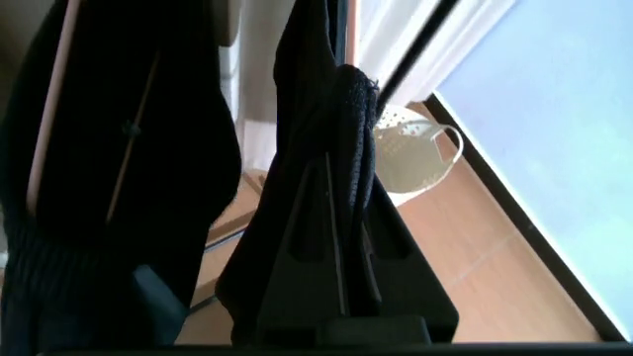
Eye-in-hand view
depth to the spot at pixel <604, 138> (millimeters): 1122
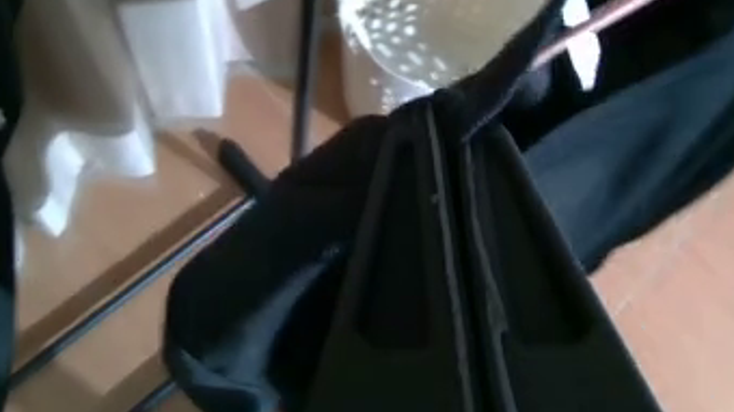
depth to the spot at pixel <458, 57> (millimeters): 1430
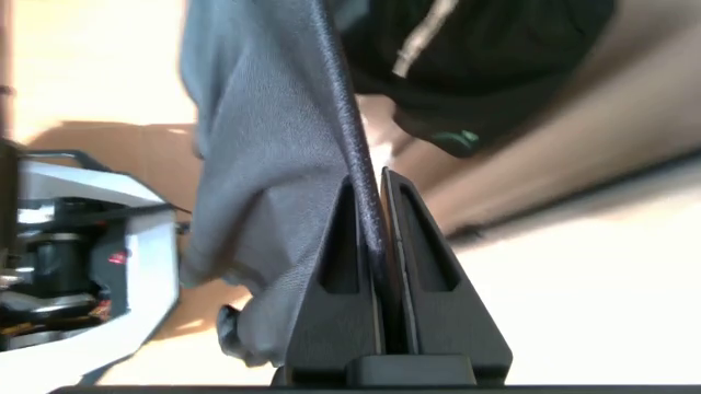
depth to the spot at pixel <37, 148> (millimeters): 1065
